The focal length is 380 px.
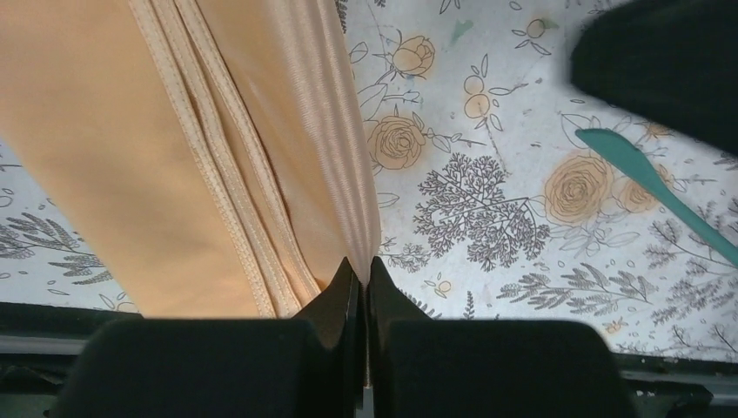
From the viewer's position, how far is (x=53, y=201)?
0.553ft

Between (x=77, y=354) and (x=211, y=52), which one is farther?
(x=77, y=354)

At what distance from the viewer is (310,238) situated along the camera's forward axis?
18.8cm

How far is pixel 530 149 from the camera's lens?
192 millimetres

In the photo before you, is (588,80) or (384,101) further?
(384,101)

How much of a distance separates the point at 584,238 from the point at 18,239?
29.6cm

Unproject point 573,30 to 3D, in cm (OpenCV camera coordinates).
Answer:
(9.4, -8.5, 17.2)

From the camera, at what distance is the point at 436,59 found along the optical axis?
170 mm

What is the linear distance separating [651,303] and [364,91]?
234mm

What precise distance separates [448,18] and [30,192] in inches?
8.06

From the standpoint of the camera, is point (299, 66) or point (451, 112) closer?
point (299, 66)

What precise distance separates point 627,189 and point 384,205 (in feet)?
0.457

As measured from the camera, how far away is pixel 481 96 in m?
0.179

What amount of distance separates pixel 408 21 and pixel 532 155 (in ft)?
0.301

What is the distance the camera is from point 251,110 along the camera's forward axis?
165 mm

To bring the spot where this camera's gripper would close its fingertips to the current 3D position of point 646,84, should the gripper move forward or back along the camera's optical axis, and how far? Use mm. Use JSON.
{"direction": "back", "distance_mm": 83}

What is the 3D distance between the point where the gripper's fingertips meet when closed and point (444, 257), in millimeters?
76

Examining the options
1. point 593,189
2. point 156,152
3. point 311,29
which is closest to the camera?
point 311,29

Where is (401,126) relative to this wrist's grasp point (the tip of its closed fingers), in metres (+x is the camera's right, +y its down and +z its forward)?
(0.017, -0.060, 0.030)

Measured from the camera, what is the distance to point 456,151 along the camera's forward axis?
18.8 cm

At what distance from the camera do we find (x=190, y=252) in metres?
0.183

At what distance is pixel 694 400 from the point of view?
0.948 feet

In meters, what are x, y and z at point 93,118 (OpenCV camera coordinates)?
(-0.118, -0.040, 0.157)

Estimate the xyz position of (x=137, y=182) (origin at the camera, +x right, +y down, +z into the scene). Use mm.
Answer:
(-106, -14, 168)

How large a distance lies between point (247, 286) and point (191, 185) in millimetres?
58

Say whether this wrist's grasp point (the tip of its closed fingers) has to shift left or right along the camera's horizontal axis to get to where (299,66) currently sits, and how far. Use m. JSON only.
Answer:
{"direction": "left", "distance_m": 0.025}

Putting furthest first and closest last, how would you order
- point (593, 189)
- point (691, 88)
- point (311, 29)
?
1. point (593, 189)
2. point (311, 29)
3. point (691, 88)
